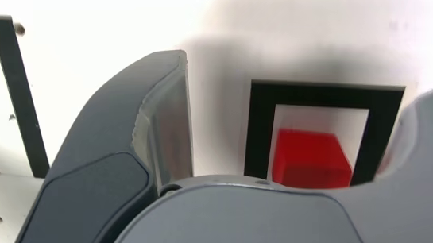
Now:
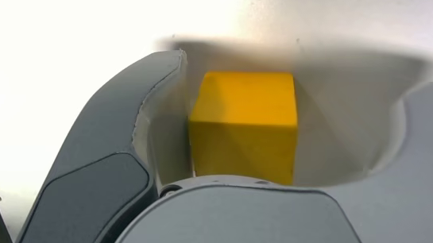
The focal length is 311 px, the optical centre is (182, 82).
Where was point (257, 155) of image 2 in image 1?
out of view
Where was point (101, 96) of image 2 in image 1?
on the gripper
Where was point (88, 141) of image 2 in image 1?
on the gripper
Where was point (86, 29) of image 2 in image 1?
out of view
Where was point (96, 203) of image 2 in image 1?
on the gripper
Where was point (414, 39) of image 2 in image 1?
out of view
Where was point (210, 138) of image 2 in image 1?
out of view
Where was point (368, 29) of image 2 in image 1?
out of view
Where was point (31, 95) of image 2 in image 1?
out of view
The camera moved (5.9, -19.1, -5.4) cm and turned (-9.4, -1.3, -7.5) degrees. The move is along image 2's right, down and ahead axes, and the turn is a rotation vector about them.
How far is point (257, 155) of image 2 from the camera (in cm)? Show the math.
Match in image 1: out of view, so can't triangulate
Estimated depth ~ 11.7 cm
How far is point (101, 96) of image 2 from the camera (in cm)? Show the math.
Match in image 1: it moves with the camera, so can't triangulate
Estimated depth ~ 9.5 cm
